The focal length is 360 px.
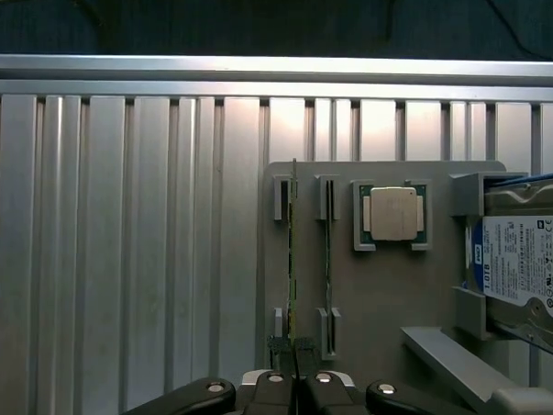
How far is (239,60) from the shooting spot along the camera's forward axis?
31.9 centimetres

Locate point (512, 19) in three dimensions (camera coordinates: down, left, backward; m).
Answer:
(-0.627, -0.787, -1.210)

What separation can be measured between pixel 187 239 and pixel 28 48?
124.5 centimetres

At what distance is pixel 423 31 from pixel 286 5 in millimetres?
459

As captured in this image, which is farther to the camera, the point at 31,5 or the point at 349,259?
the point at 31,5

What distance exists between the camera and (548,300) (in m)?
0.210

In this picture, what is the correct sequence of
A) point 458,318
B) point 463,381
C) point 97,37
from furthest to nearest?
point 97,37, point 458,318, point 463,381

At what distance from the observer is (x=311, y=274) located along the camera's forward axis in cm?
30.5

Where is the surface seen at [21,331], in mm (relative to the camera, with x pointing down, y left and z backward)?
(109, 223, -308)

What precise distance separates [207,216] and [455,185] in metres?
0.212

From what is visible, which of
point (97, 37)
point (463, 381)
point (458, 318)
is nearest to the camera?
point (463, 381)

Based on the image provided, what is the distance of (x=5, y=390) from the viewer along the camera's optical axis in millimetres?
306

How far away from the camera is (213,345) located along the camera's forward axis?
307mm

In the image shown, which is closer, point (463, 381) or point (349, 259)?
point (463, 381)

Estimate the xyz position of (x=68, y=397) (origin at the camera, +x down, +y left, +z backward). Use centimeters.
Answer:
(16.5, 18.1, -30.6)

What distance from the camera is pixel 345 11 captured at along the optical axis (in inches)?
46.87

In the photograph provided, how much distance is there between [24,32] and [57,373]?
1.281m

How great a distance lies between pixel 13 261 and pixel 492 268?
393 mm

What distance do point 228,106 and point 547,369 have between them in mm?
360

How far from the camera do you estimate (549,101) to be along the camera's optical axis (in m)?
0.320

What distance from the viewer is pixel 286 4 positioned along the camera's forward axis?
1185 mm

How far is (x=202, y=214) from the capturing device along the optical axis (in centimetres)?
31.3

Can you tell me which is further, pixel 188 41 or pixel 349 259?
pixel 188 41
